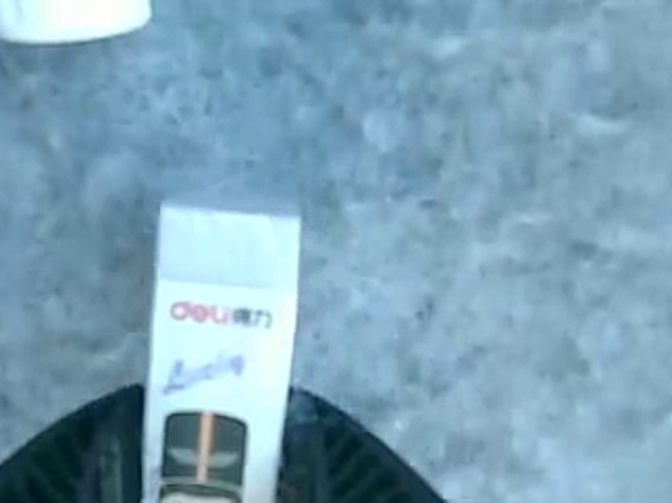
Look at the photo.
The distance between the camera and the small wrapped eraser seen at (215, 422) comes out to 12 centimetres.
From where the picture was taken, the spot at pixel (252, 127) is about 13 centimetres away.
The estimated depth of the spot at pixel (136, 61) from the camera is 13 centimetres.
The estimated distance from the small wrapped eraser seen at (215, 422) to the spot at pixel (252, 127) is 4 centimetres.
